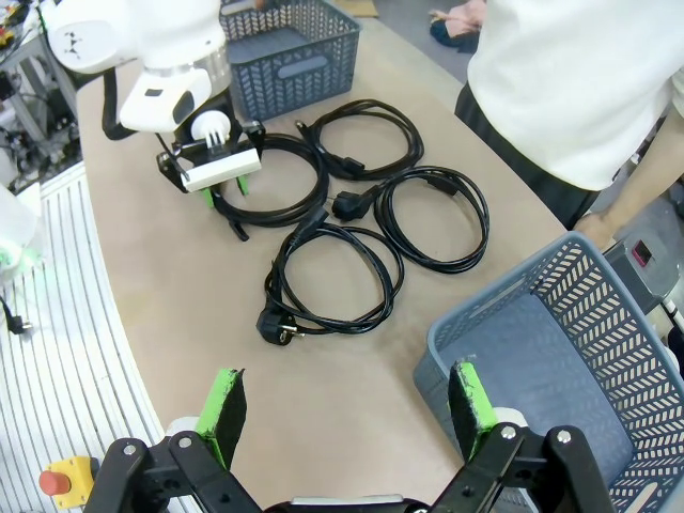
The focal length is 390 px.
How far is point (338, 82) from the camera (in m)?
0.604
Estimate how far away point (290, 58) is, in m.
0.506
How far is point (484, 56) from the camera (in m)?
0.542
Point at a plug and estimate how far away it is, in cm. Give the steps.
Position in the image: (276, 326)
Edge pixels: (260, 316), (293, 336)
Size in pixels = √((293 − 260)² + (336 − 316)²) = 39 px
True size ≈ 4.2 cm
Distance = focal length × true size / size in pixels = 390 × 4.2 / 39 = 42.0 cm
